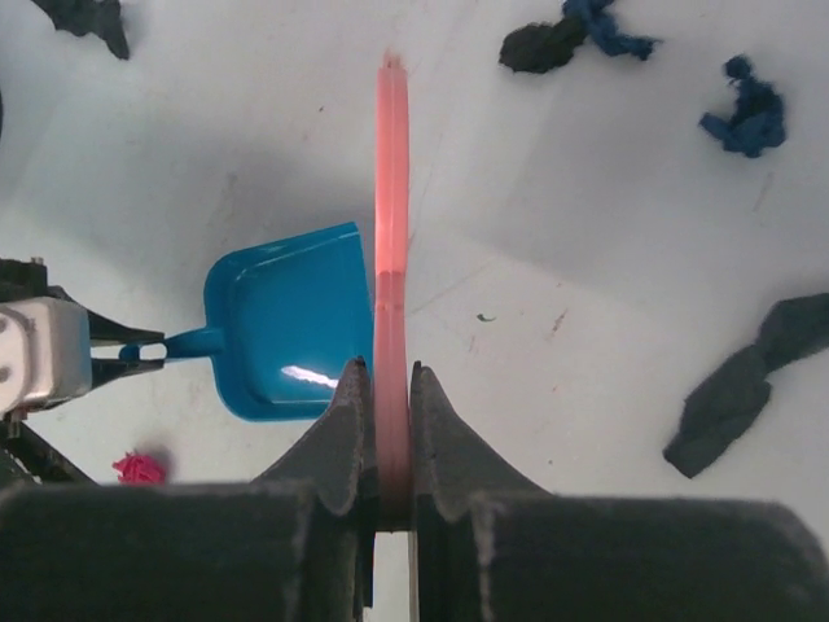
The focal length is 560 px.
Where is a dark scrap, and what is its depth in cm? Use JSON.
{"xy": [807, 323], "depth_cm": 29.7}
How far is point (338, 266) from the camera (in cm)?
40.4
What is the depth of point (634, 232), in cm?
34.5
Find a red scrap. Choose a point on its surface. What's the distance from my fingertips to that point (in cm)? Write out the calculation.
Where the fingertips would meet: at (396, 374), depth ≈ 14.9 cm
Red scrap: at (140, 469), depth ≈ 41.2 cm
Forward = object depth - fingertip depth = 41.2 - 14.9 = 26.3 cm
Right of the fingertips ≈ -19.3 cm
Down from the fingertips ≈ 10.1 cm
Total distance = √(forward² + right² + down²) = √(26.3² + (-19.3)² + 10.1²) = 34.1 cm
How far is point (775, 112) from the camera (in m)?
0.310
